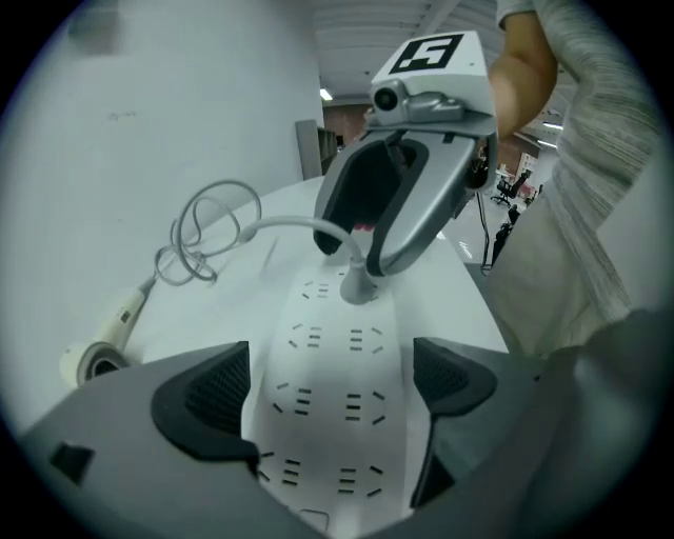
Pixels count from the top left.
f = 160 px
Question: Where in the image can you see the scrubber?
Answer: I can't see the scrubber here.

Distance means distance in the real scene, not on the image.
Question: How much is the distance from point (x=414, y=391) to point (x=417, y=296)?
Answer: 3.5 inches

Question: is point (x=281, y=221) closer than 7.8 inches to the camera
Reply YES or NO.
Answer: YES

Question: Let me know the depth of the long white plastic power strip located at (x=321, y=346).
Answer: 3.9 inches

